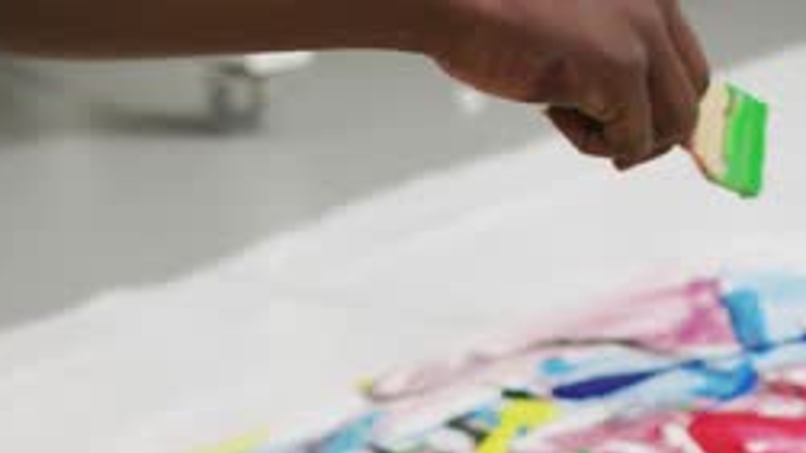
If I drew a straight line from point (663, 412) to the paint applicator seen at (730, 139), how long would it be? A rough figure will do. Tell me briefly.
Looks like 0.3 meters.

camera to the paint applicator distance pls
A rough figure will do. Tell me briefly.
1.5 meters.

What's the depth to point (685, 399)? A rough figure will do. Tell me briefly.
Somewhere near 1.8 meters.

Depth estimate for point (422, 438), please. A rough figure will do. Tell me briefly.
1.8 meters or so.

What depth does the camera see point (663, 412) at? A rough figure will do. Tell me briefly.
Roughly 1.8 meters from the viewpoint.

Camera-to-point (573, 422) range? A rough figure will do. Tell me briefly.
1.8 meters from the camera.

